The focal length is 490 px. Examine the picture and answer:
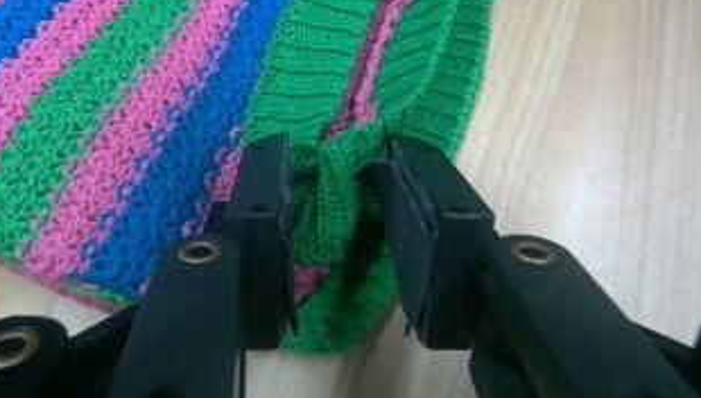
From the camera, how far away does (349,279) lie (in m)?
0.096

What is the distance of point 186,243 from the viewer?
0.237 feet

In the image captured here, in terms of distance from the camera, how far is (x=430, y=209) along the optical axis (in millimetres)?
79

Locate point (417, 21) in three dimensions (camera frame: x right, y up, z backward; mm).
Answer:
(16, 43, -120)

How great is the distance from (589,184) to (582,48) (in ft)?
0.130

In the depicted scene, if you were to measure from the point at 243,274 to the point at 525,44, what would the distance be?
10.2 cm

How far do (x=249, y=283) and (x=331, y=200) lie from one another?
27mm

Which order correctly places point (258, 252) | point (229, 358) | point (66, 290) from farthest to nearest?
point (66, 290)
point (258, 252)
point (229, 358)

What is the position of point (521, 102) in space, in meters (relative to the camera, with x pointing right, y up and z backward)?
(0.043, 0.024, -0.128)

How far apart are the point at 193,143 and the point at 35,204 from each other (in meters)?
0.035

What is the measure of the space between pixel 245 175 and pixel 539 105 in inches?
3.17

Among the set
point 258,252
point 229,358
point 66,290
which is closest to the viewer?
point 229,358

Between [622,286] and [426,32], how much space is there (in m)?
0.070

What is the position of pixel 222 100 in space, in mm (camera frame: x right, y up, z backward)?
(-29, 22, -109)

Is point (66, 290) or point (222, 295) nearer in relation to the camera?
point (222, 295)

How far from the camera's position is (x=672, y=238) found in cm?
11.2

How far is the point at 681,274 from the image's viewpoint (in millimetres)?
109

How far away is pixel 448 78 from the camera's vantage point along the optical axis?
0.380ft

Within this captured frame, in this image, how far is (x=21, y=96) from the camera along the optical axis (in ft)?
0.342

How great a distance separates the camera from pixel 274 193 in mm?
79

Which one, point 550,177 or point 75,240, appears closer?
point 75,240

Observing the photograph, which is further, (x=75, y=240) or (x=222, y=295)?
(x=75, y=240)

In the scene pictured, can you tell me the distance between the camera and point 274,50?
0.377 feet
